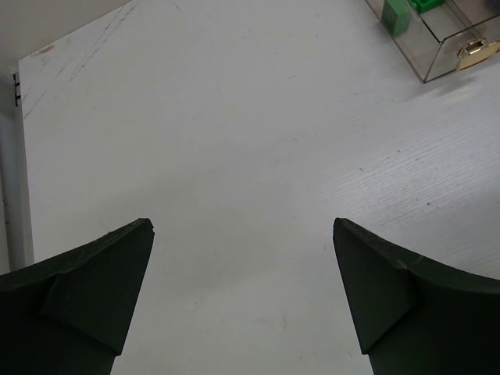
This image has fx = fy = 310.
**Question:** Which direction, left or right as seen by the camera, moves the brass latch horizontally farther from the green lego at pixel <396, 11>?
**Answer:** right

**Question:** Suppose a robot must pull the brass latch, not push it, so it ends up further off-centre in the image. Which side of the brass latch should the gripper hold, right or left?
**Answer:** right

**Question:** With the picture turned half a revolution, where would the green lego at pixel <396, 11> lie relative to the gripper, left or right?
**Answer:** left

